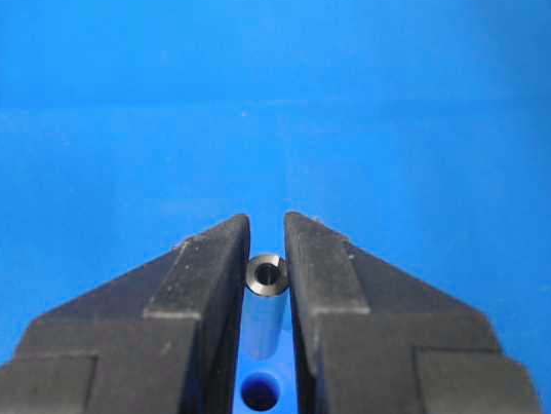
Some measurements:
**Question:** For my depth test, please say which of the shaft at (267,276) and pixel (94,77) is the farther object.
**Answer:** Pixel (94,77) is further.

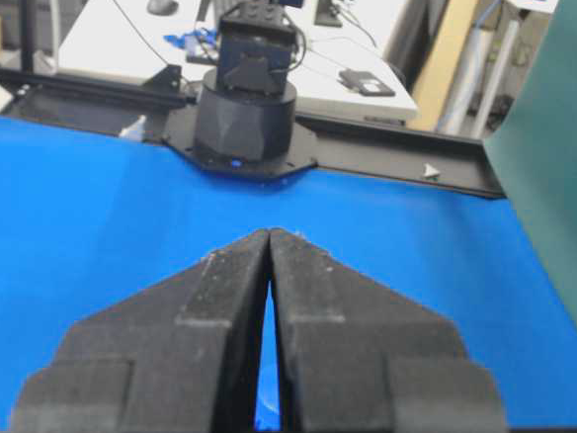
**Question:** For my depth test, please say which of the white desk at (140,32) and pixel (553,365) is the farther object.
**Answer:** The white desk at (140,32) is further.

